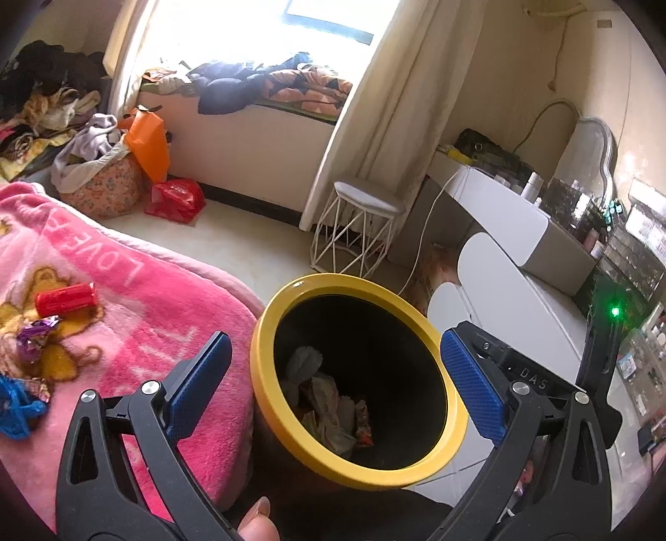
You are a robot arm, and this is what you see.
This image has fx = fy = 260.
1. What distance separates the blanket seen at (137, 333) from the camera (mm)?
214 mm, roughly.
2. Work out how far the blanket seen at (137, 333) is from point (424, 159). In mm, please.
roughly 1348 mm
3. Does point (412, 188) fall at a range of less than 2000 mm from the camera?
yes
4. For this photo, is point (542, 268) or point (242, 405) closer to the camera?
Should be point (242, 405).
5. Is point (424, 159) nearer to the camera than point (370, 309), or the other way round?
point (370, 309)
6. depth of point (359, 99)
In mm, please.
That's 951 mm.
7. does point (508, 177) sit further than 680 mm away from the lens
yes
